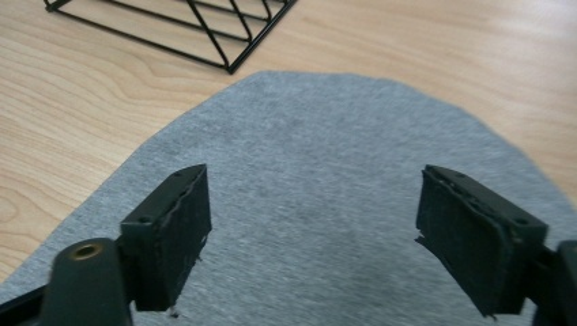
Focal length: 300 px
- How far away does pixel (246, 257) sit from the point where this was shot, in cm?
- I'd say 13.9 cm.
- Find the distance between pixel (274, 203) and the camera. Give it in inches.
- Depth: 6.0 in.
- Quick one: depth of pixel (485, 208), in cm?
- Around 7.0 cm.
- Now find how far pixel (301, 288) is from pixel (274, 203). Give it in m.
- They're about 0.043 m apart.
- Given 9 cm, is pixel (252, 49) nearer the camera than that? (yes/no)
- No.
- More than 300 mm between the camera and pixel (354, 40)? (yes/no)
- No.
